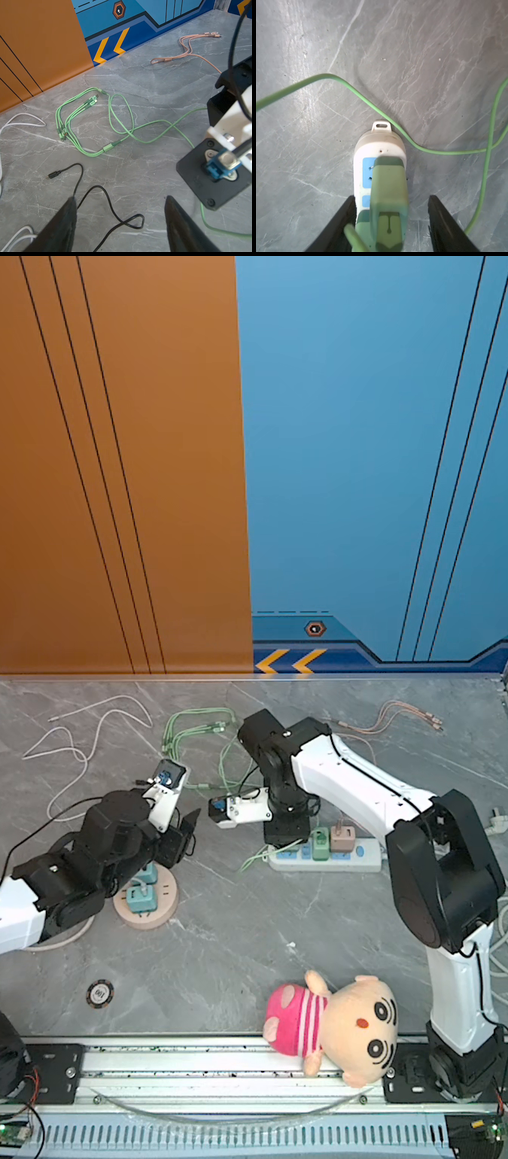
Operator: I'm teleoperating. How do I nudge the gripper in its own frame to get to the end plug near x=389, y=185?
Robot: Should be 3 mm to the left, 2 mm up and 12 mm forward.
